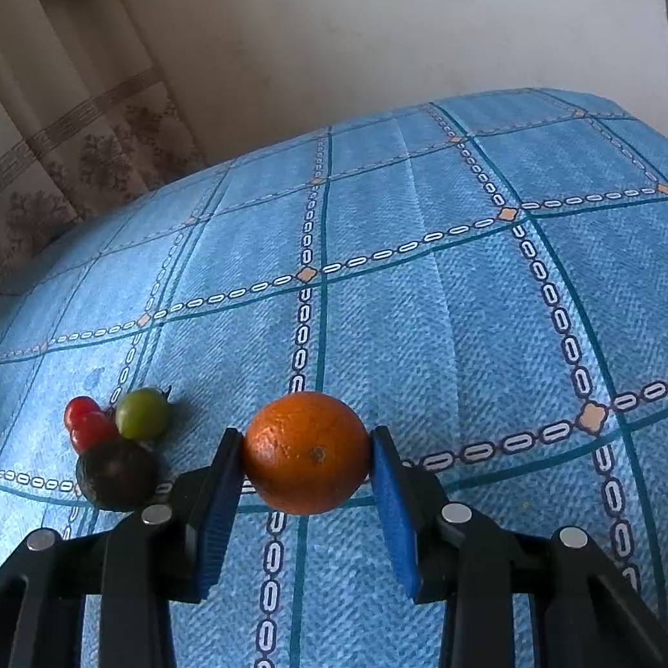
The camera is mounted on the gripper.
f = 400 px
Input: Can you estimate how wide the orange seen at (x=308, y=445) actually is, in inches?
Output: 1.4in
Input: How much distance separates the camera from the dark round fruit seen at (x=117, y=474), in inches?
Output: 6.5in
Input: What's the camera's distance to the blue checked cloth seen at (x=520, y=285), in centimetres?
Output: 17.1cm
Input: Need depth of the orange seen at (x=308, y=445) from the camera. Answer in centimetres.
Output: 10.8cm
